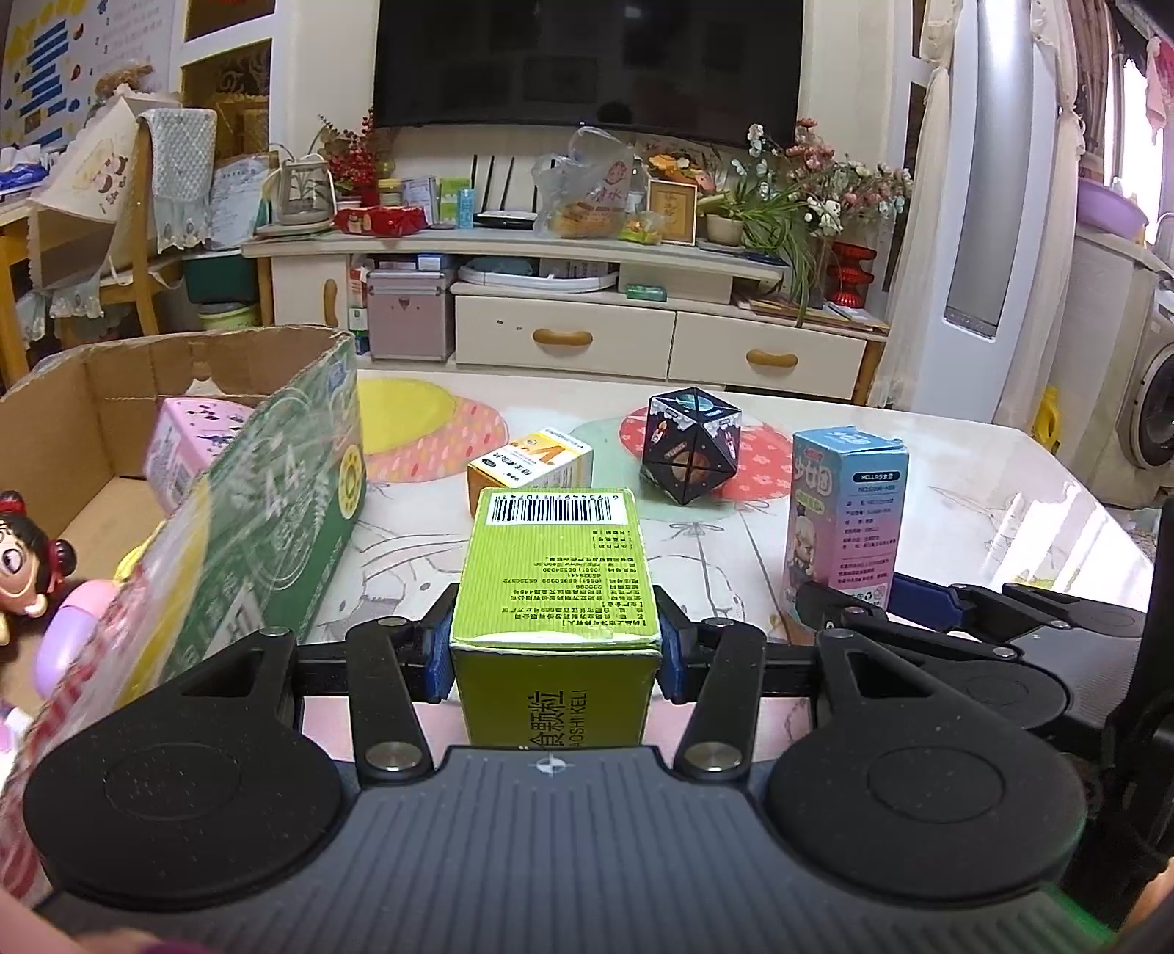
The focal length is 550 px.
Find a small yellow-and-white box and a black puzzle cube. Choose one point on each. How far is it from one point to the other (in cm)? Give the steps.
Small yellow-and-white box: at (529, 461), depth ≈ 26.7 cm
Black puzzle cube: at (690, 444), depth ≈ 30.2 cm
Difference across the image ≈ 8.9 cm
Depth difference = 30.2 - 26.7 = 3.5 cm
Straight-line distance = sqrt(difference across the image^2 + depth difference^2) = sqrt(8.9^2 + 3.5^2) = 9.6 cm
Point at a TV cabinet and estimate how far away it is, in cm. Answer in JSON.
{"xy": [660, 330], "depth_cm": 124.2}
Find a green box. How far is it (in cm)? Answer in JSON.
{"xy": [557, 579], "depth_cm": 12.8}
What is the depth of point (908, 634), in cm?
13.7
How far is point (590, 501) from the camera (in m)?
0.154
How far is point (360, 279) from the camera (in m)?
1.215
